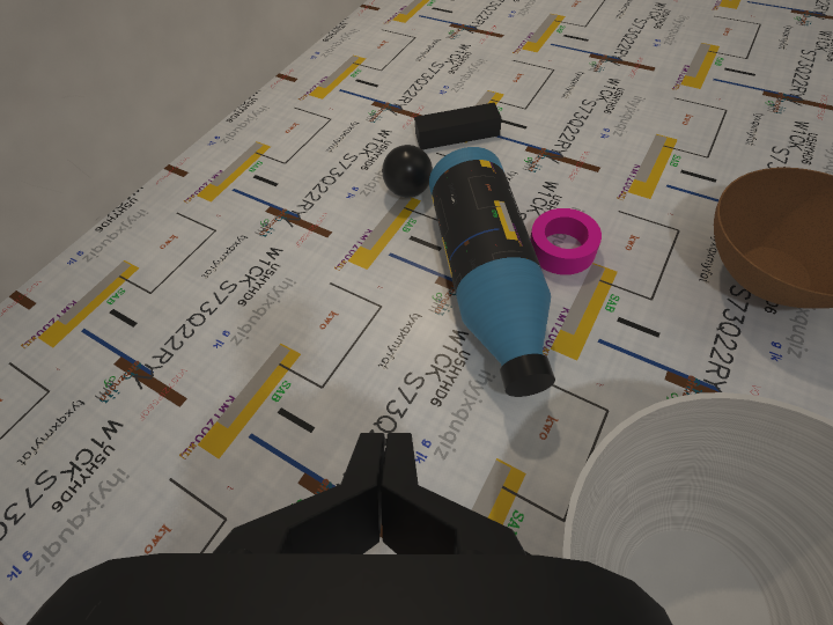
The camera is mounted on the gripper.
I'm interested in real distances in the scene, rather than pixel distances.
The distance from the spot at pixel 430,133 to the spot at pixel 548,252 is 17.1 cm.
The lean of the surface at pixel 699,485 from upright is 34°.
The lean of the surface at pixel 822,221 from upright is 34°.
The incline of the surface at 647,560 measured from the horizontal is 0°.
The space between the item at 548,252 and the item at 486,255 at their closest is 1.0 cm.
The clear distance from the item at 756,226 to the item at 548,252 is 7.1 cm.
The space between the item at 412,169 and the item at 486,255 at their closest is 1.1 cm.
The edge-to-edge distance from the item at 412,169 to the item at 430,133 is 3.4 cm.
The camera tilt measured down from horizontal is 56°.
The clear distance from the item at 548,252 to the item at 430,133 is 12.2 cm.
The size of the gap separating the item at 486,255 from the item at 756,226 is 11.5 cm.
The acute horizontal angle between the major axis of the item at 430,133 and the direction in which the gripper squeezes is 11°.
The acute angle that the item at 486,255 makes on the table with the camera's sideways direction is 81°.
